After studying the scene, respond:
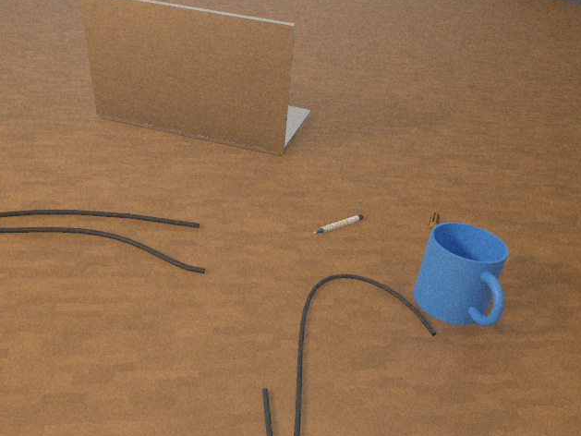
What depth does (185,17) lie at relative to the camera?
0.81 m

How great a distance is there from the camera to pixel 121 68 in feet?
2.92

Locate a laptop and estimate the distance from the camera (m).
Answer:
(193, 71), 0.861 m

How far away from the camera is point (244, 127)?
89.8 cm

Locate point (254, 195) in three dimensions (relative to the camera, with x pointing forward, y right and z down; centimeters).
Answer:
(78.3, -5.1, -3.2)

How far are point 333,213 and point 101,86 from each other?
1.515 ft

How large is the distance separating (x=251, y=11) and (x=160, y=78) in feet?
4.21

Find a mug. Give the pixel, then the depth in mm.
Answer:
(459,278), 563 mm

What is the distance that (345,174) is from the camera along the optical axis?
88.5 cm

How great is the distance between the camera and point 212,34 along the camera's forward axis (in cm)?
81.7

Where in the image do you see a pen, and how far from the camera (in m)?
(339, 224), 0.729 m

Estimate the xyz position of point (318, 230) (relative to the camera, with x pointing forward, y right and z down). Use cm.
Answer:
(70.9, 3.5, 1.6)

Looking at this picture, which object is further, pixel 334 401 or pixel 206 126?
pixel 206 126

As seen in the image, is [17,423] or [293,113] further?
[293,113]

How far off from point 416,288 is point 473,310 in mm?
66

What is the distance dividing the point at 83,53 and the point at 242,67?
65.5 cm

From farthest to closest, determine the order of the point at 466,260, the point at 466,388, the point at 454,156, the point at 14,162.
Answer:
the point at 454,156, the point at 14,162, the point at 466,260, the point at 466,388

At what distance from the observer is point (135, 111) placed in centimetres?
93.4

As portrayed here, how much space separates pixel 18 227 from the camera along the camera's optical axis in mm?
628

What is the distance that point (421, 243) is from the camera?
72.6cm
